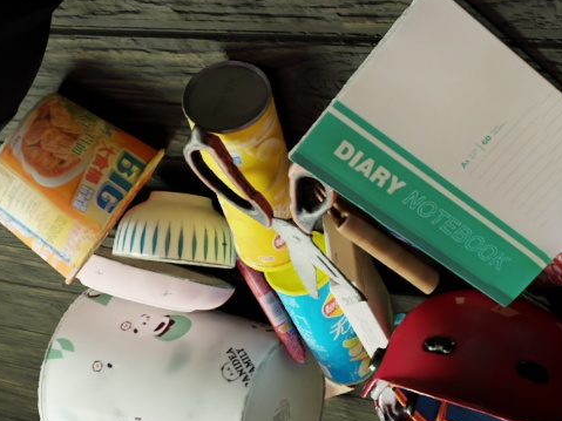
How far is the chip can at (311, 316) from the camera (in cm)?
110.4
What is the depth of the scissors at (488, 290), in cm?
89.8
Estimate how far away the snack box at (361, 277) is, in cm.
101.3
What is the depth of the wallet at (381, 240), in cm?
91.8
